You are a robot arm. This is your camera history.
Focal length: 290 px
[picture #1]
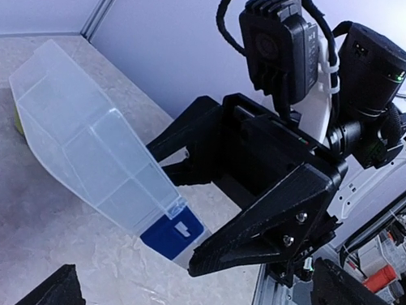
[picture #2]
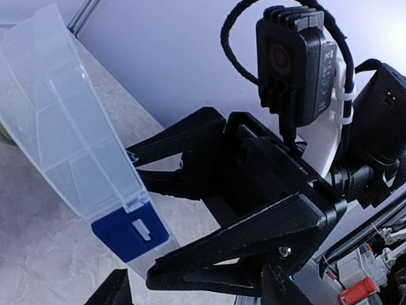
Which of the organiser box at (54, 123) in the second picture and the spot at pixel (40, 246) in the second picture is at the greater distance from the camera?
Looks like the spot at pixel (40, 246) in the second picture.
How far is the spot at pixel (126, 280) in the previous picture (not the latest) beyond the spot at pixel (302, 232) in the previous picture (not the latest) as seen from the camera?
Approximately 16.8 centimetres.
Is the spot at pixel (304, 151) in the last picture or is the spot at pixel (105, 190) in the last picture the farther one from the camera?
Farther: the spot at pixel (304, 151) in the last picture
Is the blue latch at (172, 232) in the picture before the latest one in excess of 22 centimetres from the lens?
no
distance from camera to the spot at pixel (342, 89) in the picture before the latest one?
Estimated at 20.0 centimetres.
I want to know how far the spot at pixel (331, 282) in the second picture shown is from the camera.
76.7 centimetres or so.
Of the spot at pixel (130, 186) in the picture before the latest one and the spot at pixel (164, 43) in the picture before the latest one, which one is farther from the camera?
The spot at pixel (164, 43) in the picture before the latest one sits farther back.
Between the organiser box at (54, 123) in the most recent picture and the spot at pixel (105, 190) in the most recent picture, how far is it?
It comes to 2.5 centimetres.
